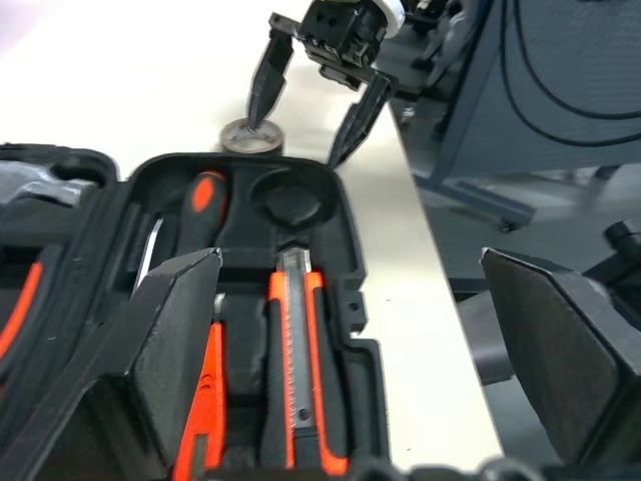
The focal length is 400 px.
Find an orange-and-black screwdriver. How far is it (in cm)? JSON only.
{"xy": [205, 199], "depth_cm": 24.8}
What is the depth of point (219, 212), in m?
0.246
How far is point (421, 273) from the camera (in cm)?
25.4
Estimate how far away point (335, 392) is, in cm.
17.9
